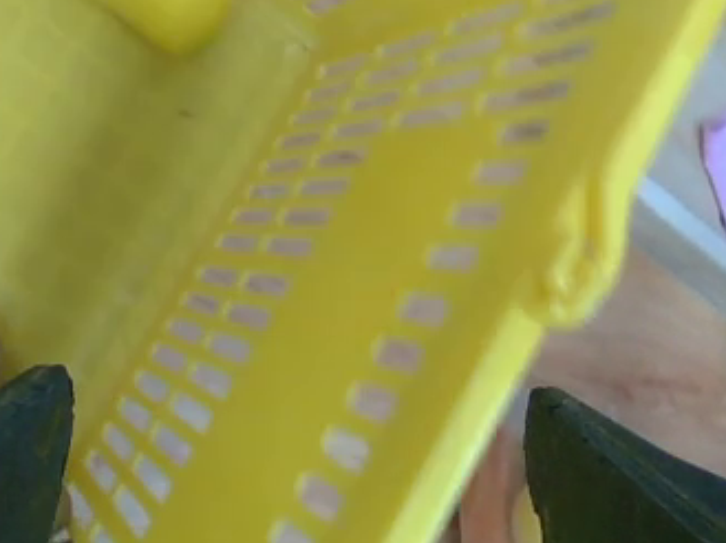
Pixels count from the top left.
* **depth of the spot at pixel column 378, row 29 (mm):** 405
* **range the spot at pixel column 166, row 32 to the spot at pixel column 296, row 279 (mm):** 136
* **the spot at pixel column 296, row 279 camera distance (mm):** 333
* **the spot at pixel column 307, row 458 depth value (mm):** 260
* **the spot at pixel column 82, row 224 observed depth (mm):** 399
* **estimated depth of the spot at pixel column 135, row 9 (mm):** 375
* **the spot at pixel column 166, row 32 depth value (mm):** 383
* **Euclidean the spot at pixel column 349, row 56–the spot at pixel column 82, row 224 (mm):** 151
